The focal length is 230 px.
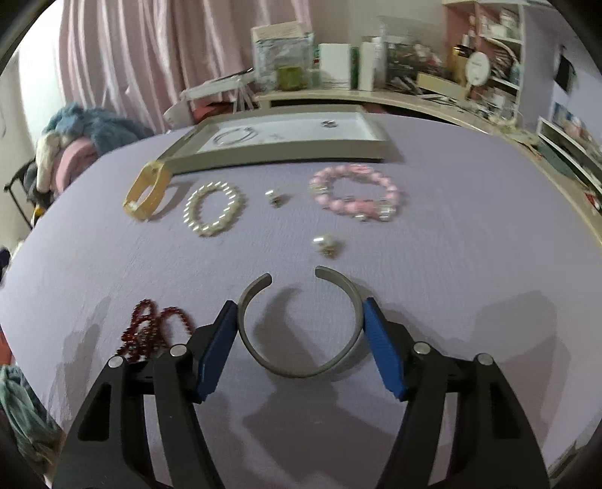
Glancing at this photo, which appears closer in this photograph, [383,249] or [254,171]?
[383,249]

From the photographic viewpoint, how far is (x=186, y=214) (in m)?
0.200

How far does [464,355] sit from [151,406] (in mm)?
188

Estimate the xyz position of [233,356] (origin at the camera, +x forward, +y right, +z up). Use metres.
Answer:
(0.117, -0.038, -0.063)

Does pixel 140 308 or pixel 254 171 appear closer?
pixel 140 308

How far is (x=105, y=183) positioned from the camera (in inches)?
12.68

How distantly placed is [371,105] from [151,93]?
1092mm

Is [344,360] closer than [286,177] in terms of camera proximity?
Yes

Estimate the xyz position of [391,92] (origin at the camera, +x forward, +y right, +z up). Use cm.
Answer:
(71.2, 35.6, 59.5)

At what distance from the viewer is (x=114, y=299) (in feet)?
0.471

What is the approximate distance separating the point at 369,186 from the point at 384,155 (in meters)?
0.087

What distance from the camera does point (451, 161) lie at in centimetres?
26.0

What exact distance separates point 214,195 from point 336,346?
189 millimetres

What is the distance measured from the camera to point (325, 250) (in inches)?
6.41

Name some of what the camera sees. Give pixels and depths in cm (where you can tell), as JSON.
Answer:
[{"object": "pink bead bracelet", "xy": [354, 205]}, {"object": "yellow watch", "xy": [145, 194]}, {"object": "grey tray", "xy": [271, 160], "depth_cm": 26.0}, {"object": "ring", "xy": [328, 123]}, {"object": "silver bangle", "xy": [235, 136]}, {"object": "pearl bracelet", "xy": [213, 209]}]

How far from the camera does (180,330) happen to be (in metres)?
0.127

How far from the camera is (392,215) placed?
0.612 ft

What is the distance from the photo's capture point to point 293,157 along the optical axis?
255 mm
